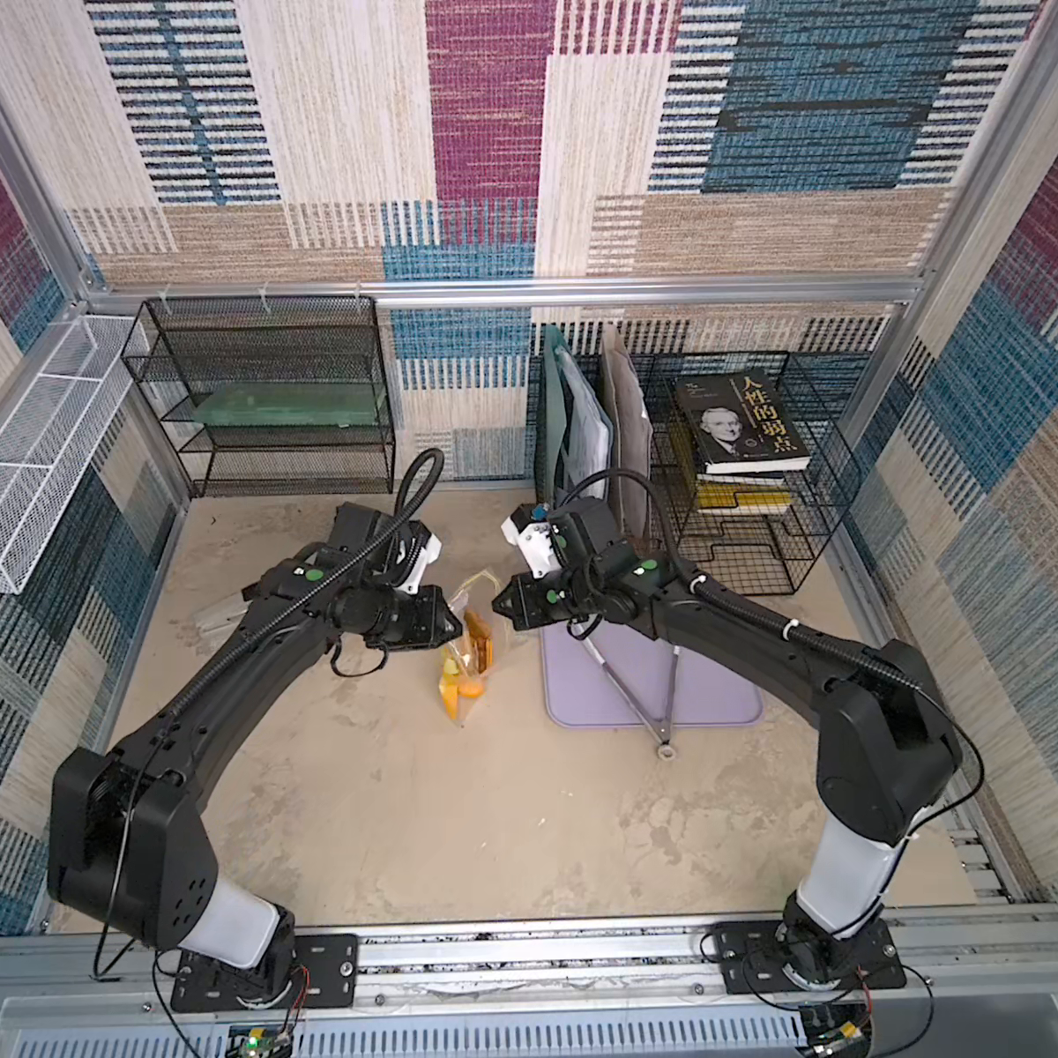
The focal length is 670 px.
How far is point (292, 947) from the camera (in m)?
0.683
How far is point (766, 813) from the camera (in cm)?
86.0
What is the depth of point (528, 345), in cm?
106.0
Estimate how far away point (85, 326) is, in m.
0.923
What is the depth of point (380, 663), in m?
0.722
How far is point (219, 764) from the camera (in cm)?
47.1
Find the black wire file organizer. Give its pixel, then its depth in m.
(769, 450), 0.954 m
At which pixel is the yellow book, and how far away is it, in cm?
(733, 494), 92.3 cm
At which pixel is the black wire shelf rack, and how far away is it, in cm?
(257, 396), 98.8 cm
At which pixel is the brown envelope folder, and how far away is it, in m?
(628, 447), 1.024 m
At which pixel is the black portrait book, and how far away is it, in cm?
(739, 424), 99.6 cm
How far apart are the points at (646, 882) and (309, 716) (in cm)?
49.8
